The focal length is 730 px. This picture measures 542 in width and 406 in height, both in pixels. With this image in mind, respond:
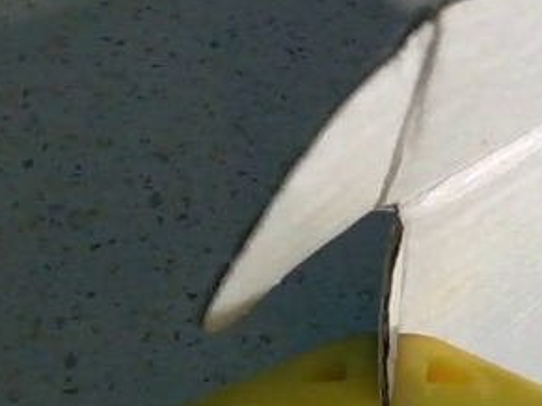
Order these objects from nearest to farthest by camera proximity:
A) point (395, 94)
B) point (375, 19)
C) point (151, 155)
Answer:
1. point (395, 94)
2. point (151, 155)
3. point (375, 19)

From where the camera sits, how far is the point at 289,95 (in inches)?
10.13

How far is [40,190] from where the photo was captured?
229mm

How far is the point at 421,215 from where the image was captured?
0.084 metres

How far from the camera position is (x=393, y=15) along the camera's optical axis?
0.281 meters

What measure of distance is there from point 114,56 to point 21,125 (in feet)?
0.125

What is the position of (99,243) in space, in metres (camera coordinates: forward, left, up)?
(0.226, 0.050, -0.011)

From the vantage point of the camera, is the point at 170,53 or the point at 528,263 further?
the point at 170,53

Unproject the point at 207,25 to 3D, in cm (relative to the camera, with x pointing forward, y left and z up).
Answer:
(26.3, 2.3, 6.4)

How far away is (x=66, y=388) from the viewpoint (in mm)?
209

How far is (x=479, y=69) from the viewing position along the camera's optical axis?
0.073m

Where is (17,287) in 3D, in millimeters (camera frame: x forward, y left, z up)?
(217, 69, -23)

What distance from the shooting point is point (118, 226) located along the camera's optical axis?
229mm

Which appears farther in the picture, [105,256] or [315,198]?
[105,256]

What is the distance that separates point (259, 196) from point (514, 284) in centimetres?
13.4

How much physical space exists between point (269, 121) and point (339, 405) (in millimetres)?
184

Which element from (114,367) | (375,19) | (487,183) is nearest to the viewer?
(487,183)

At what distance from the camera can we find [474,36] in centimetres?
6.9

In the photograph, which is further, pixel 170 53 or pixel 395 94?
pixel 170 53

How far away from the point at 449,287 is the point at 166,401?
131 mm

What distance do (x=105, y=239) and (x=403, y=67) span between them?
0.567 ft

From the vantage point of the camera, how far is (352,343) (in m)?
0.088
